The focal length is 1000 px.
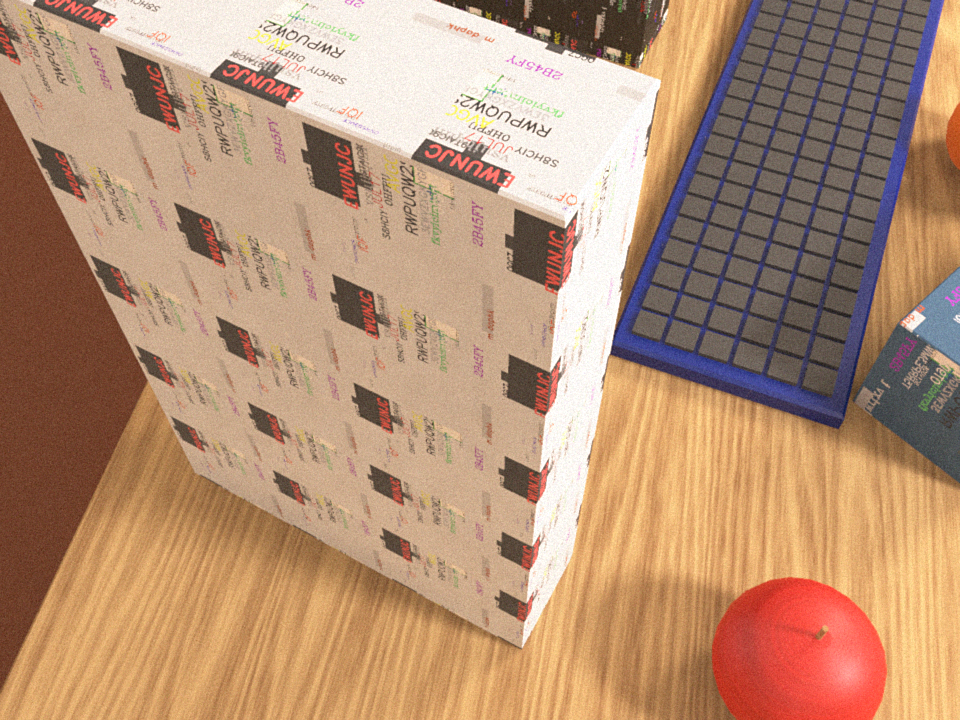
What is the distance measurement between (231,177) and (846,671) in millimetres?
305

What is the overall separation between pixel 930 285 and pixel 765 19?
0.772 ft

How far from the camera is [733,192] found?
61.2 cm

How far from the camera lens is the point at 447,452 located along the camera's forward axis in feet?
1.136

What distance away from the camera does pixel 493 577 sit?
16.38 inches

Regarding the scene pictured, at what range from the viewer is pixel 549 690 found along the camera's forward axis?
1.510 feet

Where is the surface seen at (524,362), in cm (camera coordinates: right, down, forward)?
(1.2, 0.1, 27.6)

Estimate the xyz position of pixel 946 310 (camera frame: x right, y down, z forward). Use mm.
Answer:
(229, -24, 490)

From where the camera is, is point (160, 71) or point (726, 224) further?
point (726, 224)

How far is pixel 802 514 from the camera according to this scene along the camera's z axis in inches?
20.06

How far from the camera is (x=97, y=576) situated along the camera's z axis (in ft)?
1.613

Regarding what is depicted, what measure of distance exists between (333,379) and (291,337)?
0.021 metres

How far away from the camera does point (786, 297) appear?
0.570m

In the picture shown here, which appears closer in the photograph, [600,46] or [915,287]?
[915,287]

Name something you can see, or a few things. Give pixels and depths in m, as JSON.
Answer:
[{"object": "keyboard", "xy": [785, 206], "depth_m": 0.605}]

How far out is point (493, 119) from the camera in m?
0.240

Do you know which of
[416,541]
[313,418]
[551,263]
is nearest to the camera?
[551,263]

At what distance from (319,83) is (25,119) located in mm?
126
